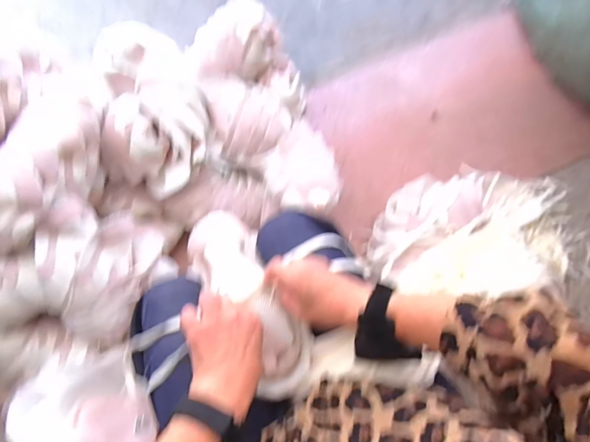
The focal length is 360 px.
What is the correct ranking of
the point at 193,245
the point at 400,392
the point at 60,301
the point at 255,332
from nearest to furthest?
the point at 400,392 < the point at 255,332 < the point at 193,245 < the point at 60,301

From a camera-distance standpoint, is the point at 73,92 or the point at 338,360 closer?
the point at 338,360

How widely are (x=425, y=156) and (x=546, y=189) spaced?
32.4cm

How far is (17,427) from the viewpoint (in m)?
0.43

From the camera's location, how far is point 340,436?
325mm

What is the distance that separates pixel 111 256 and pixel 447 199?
73.5cm

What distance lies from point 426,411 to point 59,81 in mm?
899

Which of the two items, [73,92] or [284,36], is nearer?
[73,92]

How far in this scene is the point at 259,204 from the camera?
2.742 ft

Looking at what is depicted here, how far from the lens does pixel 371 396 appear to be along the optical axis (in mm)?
350

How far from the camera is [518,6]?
109.3 centimetres

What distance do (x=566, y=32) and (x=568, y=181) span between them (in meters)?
0.39

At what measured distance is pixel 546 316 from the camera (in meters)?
0.28

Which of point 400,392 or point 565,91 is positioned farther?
point 565,91

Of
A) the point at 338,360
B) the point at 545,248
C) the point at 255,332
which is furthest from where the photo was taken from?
the point at 545,248

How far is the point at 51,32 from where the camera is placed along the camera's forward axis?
1.11 metres

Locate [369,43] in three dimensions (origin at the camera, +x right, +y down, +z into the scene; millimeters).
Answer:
(237, -570, 1151)

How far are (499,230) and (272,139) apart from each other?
0.54 m

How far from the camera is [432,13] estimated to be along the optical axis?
1140 mm

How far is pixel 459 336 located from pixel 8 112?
87.9 cm

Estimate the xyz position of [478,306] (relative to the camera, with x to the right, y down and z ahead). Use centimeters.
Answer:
(15.8, 7.3, 30.9)

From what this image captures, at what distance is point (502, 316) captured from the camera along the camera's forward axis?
11.34 inches

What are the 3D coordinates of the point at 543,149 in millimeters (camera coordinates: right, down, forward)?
(682, -198, 988)
